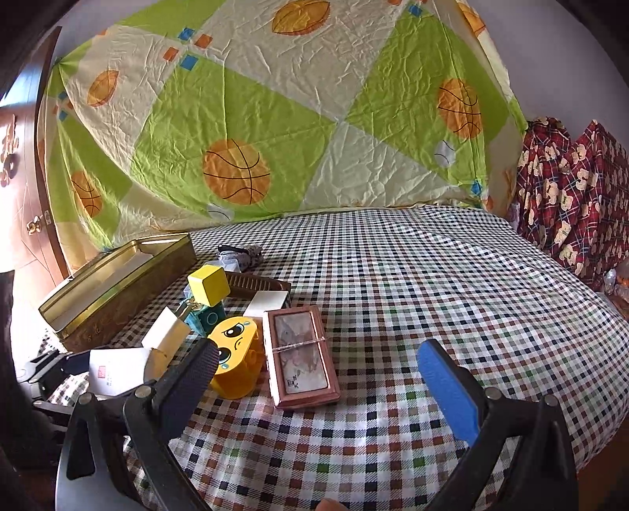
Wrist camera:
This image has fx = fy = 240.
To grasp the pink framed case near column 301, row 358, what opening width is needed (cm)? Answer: 4.3 cm
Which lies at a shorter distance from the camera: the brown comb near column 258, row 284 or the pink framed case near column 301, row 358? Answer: the pink framed case
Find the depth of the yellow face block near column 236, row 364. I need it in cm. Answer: 14.5 cm
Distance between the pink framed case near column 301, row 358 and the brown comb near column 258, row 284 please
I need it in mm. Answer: 122 mm
